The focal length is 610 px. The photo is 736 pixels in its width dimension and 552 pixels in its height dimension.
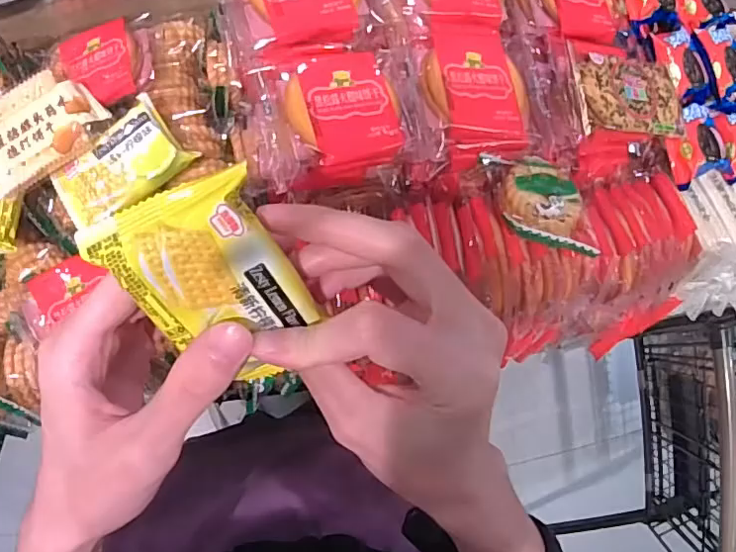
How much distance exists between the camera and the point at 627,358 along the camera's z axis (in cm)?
142.8

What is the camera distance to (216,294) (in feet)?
0.641

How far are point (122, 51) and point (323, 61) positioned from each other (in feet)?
0.418

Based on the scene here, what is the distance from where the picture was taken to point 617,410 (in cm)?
142.8

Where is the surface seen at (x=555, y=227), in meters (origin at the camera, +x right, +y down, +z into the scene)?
(0.109, -0.028, 0.340)

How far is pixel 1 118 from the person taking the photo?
31.2cm

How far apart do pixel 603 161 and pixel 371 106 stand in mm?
181

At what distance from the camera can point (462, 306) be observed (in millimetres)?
216

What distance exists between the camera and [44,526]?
210 millimetres

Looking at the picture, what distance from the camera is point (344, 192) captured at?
361mm

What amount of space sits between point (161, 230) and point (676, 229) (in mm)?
355

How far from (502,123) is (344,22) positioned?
0.109m

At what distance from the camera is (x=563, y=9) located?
36.7 cm

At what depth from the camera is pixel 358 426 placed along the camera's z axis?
22.8 cm

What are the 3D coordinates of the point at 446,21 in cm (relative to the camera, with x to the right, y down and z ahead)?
(5.5, -15.5, 35.4)

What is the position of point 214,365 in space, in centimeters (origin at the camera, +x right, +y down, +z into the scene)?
(-5.1, 3.0, 19.9)

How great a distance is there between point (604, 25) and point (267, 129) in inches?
9.58

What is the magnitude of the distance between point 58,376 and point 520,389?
1.311m
